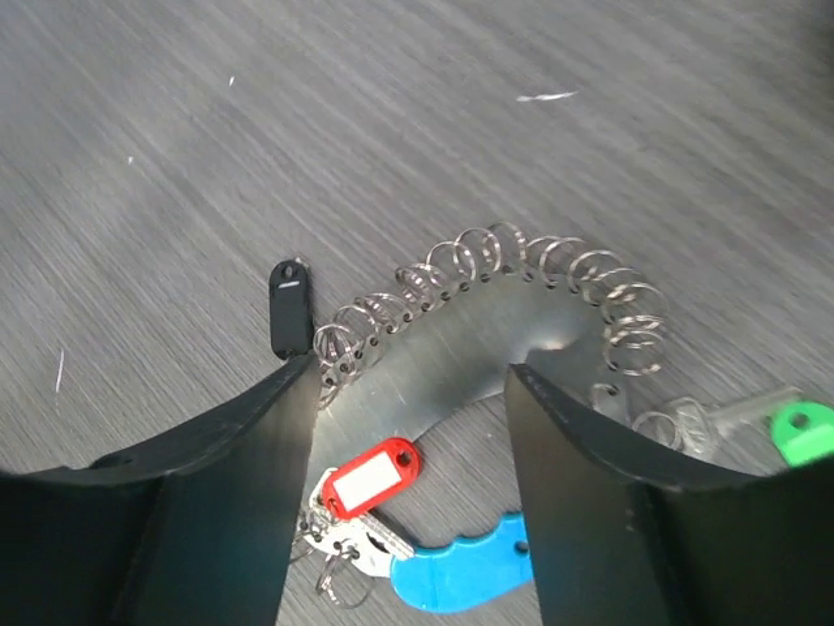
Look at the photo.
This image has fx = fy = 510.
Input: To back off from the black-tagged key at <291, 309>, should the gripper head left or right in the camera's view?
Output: right
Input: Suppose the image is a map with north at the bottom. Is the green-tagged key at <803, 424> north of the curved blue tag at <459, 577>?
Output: no
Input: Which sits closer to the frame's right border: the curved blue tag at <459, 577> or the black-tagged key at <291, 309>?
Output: the curved blue tag
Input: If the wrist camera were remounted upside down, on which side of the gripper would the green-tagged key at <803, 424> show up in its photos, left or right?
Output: left
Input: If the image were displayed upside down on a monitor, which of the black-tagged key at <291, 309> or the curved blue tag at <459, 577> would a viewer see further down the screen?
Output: the black-tagged key
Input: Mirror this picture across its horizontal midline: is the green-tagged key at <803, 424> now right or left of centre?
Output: right
